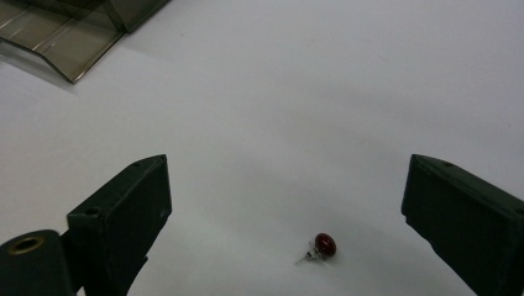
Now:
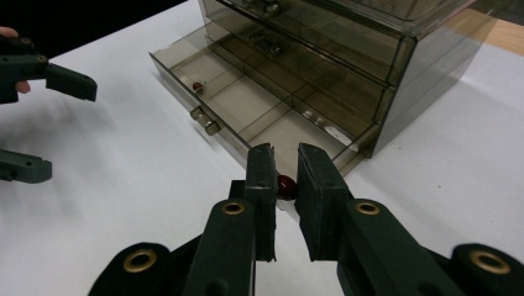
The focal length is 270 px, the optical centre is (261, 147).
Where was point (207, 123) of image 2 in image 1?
out of view
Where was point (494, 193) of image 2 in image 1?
[222, 28]
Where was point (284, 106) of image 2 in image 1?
[61, 16]
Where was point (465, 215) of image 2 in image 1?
[198, 47]
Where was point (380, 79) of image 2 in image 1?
out of view
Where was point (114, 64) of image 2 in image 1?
out of view
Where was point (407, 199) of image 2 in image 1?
[158, 50]
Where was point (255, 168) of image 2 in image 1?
on the gripper
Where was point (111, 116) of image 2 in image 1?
out of view
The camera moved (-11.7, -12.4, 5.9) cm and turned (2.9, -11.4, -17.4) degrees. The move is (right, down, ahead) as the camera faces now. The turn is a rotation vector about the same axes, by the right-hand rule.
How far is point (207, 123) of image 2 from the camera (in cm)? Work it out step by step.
In image 1: out of view, so can't triangulate
Estimated depth ≈ 22.9 cm
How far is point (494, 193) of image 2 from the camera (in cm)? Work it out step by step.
In image 1: (222, 28)
Lens distortion: small
With the camera's turn undone = (222, 28) rotated by (-2.9, 11.4, 17.4) degrees = (310, 45)
Parallax in x = 310 − 494 = -184 px
Pixels from centre = 310 − 261 = 49 px
Depth = (focal length × move right − pixels from centre × move ahead) / parallax = (270 × (-11.7) − 49 × 5.9) / (-184) = (-3159 − 289.1) / (-184) = -3448.1 / (-184) = 18.7 cm
